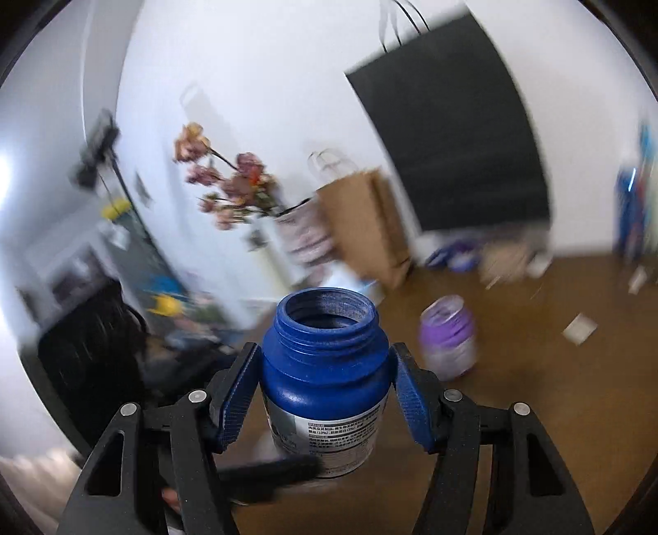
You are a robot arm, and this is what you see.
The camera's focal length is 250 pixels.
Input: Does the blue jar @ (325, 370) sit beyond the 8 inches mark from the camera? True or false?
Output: False
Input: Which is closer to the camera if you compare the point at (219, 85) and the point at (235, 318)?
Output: The point at (219, 85)
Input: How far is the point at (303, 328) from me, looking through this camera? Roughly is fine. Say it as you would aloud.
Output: Three inches
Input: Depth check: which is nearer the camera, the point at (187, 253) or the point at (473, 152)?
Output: The point at (473, 152)
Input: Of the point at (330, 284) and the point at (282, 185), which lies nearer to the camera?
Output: The point at (330, 284)
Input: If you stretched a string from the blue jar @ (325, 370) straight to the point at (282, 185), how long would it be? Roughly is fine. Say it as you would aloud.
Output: Twenty-eight inches
